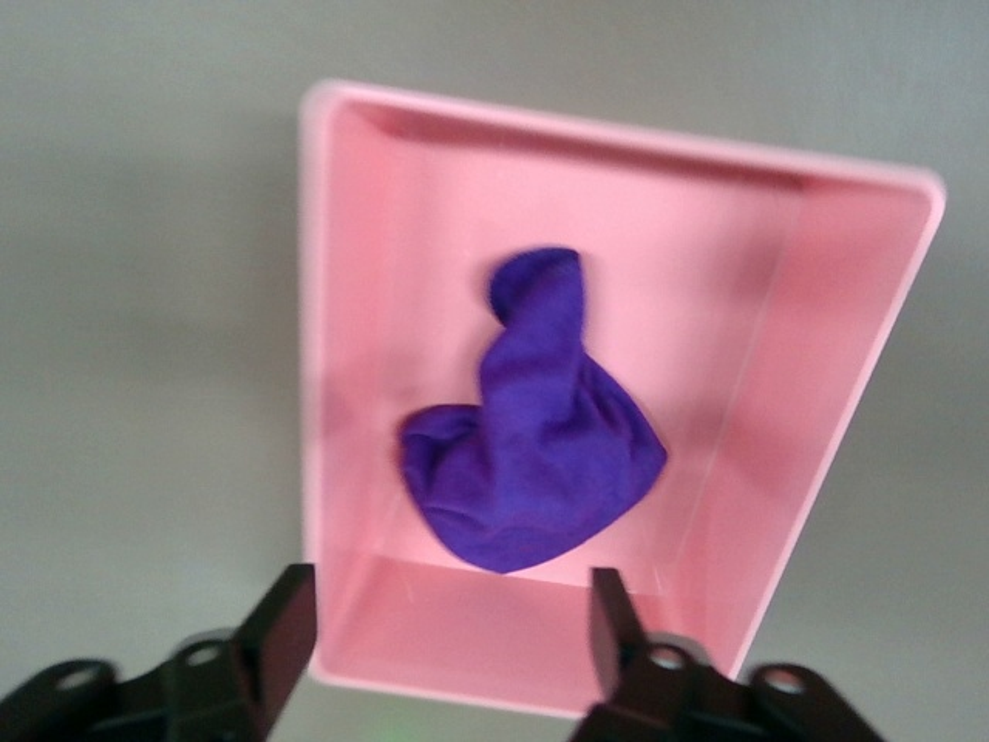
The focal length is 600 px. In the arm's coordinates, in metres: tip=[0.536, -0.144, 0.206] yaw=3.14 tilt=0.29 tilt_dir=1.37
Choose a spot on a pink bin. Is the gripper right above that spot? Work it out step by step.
Pink bin: pixel (750, 269)
Where the gripper would land: (495, 340)
Error right in the picture ≈ 0.145 m
Error up in the picture ≈ 0.039 m
Picture right, in the arm's axes = (cos(yaw), sin(yaw)) = (cos(3.14), sin(3.14)) = (-1.000, 0.002)
Picture up, in the arm's axes = (-sin(yaw), cos(yaw)) = (-0.002, -1.000)
Move = error right · picture right + error up · picture up = 0.145 · (-1.000, 0.002) + 0.039 · (-0.002, -1.000) = (-0.145, -0.039) m
Target = tip + move = (0.536, -0.144) + (-0.145, -0.039) = (0.391, -0.183) m
Distance to move = √((-0.145)² + (-0.039)²) = 0.150 m
Lined up (within 0.02 m)? 0.150 ≥ 0.02, so no
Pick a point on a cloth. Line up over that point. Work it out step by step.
Cloth: pixel (516, 478)
Where the gripper would land: (495, 340)
Error right in the picture ≈ 0.013 m
Error up in the picture ≈ -0.077 m
Picture right, in the arm's axes = (cos(yaw), sin(yaw)) = (cos(3.14), sin(3.14)) = (-1.000, 0.002)
Picture up, in the arm's axes = (-sin(yaw), cos(yaw)) = (-0.002, -1.000)
Move = error right · picture right + error up · picture up = 0.013 · (-1.000, 0.002) + (-0.077) · (-0.002, -1.000) = (-0.013, 0.077) m
Target = tip + move = (0.536, -0.144) + (-0.013, 0.077) = (0.523, -0.067) m
Distance to move = √((-0.013)² + 0.077²) = 0.078 m
Lined up before the move (within 0.02 m)? 0.078 ≥ 0.02, so no
